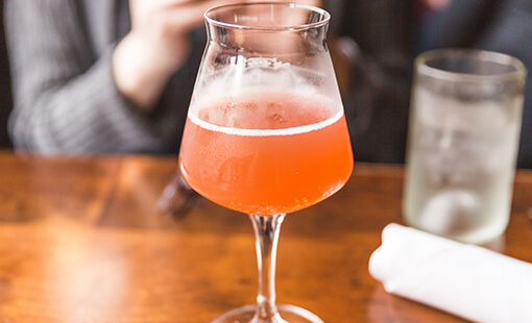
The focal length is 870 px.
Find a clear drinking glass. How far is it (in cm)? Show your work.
Position in the image: (462, 143)
Endpoints: (456, 239), (470, 49)
Apparent span = √((470 - 456)² + (239 - 49)²) = 191 px
True span ≈ 13.1 cm
Distance = focal length · true span / apparent span = 870 · 13.1 / 191 = 59.7 cm
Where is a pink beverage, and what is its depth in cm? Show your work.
Position in the image: (267, 151)
Endpoints: (179, 155), (351, 149)
Apparent span = √((351 - 179)² + (155 - 149)²) = 172 px
True span ≈ 9.3 cm
Distance = focal length · true span / apparent span = 870 · 9.3 / 172 = 47.0 cm
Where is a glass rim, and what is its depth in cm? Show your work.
Position in the image: (469, 54)
Endpoints: (414, 61), (526, 68)
Apparent span = √((526 - 414)² + (68 - 61)²) = 112 px
True span ≈ 7.9 cm
Distance = focal length · true span / apparent span = 870 · 7.9 / 112 = 61.4 cm
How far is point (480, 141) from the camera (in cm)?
59.0
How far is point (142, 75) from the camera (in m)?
0.825
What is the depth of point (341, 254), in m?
0.582
